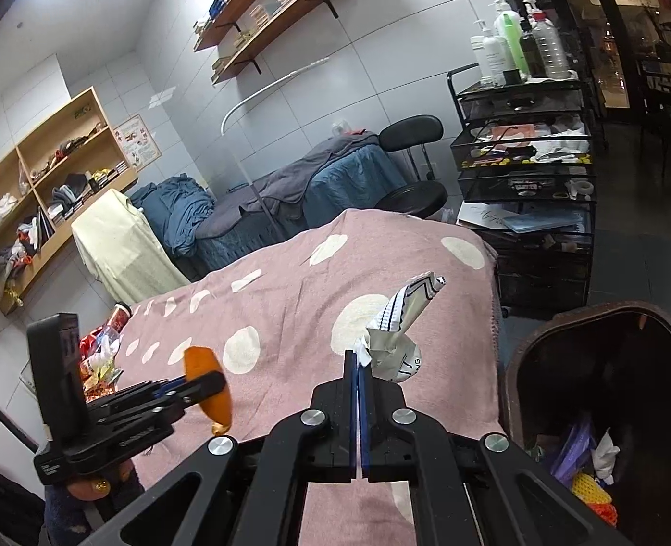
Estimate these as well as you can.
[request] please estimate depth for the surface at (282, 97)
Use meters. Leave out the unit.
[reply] 1.569
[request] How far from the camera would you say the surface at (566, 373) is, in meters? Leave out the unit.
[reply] 0.250
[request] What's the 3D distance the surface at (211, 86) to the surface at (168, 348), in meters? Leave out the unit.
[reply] 2.175
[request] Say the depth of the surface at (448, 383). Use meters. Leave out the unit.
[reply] 0.213
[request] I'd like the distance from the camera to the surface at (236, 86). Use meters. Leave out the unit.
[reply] 1.708
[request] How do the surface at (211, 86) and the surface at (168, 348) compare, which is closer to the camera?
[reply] surface at (168, 348)
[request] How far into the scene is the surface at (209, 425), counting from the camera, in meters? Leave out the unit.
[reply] 0.303
